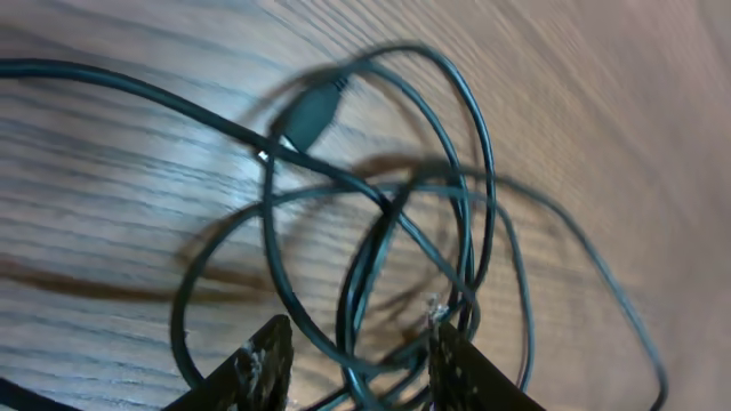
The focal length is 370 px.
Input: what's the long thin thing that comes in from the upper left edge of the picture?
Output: it's a dark cable that runs into a loopy tangle.
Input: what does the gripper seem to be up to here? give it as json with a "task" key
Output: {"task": "handling or untangling a dark cable"}
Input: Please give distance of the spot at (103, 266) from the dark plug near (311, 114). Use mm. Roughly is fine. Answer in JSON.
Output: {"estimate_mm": 90}
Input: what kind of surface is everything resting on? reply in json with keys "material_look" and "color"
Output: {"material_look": "wood grain", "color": "brown"}
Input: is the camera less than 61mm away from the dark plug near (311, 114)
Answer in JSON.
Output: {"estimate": false}
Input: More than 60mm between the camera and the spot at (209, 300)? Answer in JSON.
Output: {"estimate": true}
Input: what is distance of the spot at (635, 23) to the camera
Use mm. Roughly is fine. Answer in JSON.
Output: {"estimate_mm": 279}
